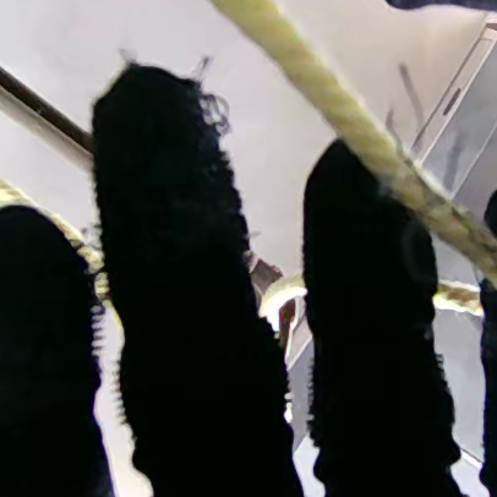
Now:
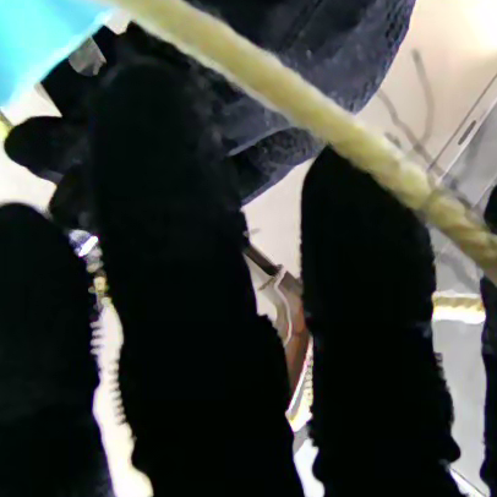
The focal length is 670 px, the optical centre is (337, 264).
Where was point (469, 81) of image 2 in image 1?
[450, 49]
